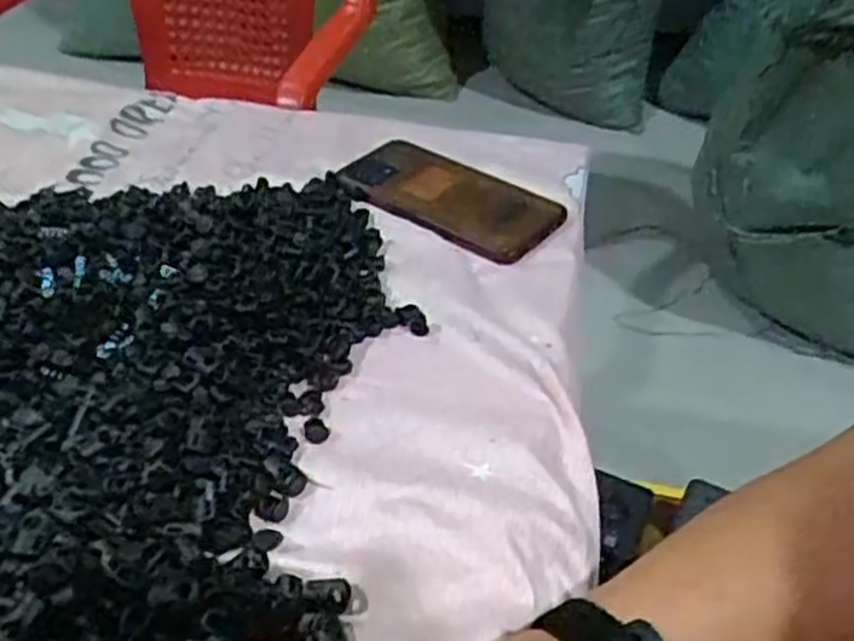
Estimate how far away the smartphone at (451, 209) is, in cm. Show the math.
Opposite edges: (349, 163), (542, 241)
Real size across the view: about 15.2 cm
Size in pixels = sqrt((542 - 349)^2 + (241 - 163)^2) = 208 px
Focal length: about 850 px
Depth = focal length * real size / size in pixels = 850 * 15.2 / 208 = 62.1 cm
